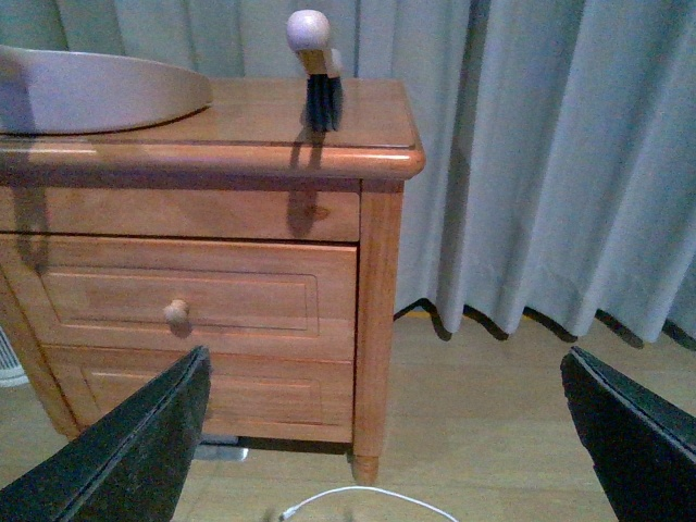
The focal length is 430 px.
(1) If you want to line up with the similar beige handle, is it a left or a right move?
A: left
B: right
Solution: A: left
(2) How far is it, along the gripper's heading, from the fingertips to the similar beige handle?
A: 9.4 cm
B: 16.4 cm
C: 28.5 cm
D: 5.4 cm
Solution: C: 28.5 cm
